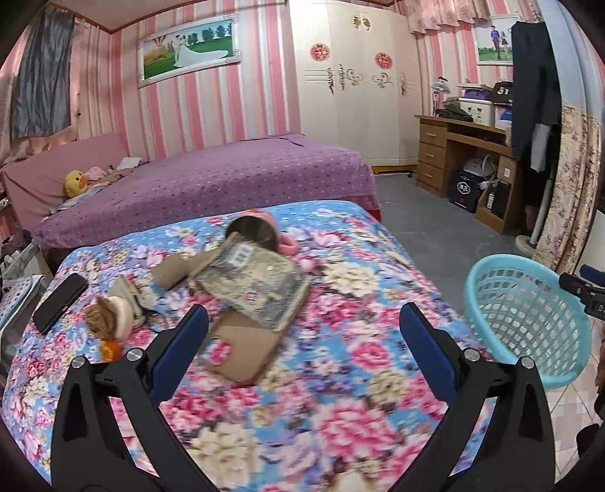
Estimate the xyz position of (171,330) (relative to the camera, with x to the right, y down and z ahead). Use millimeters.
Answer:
(-54, 37, 80)

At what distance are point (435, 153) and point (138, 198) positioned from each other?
7.346ft

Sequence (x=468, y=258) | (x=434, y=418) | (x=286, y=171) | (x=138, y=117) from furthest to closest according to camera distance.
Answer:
(x=138, y=117) > (x=468, y=258) > (x=286, y=171) > (x=434, y=418)

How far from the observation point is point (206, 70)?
2076 mm

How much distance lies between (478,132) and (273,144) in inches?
64.52

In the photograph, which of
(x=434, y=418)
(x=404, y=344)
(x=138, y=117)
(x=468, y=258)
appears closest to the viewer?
(x=434, y=418)

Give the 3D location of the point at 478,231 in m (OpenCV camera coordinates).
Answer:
(1.246, -0.070, 1.306)

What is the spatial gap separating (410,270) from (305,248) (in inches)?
6.15

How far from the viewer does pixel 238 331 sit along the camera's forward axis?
22.7 cm

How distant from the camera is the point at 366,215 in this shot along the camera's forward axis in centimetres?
44.9

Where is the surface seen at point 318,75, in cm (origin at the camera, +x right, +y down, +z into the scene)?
(16.8, -166.8, 192.4)

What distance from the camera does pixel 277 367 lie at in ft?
0.63

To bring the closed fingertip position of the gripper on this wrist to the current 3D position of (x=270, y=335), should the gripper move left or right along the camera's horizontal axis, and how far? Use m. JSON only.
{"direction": "left", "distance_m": 0.032}

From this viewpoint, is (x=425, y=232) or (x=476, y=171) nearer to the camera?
(x=425, y=232)

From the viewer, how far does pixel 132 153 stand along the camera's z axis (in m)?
2.29

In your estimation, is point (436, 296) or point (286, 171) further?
point (286, 171)

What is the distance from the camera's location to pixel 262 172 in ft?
3.17

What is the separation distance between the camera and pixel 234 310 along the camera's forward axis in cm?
25.0

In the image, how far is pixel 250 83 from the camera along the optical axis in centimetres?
230.6

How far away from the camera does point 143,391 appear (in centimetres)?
4.6

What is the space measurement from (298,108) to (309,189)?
5.145 ft

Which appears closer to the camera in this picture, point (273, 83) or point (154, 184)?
point (154, 184)

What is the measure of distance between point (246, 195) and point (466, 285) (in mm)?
894

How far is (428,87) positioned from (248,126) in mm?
2303

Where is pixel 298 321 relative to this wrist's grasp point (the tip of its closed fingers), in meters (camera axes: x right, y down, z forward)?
(-0.004, 0.052, 0.112)

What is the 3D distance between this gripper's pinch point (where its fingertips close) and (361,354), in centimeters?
10.9

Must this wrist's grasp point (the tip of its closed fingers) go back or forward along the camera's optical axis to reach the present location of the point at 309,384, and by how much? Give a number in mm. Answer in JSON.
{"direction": "forward", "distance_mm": 41}
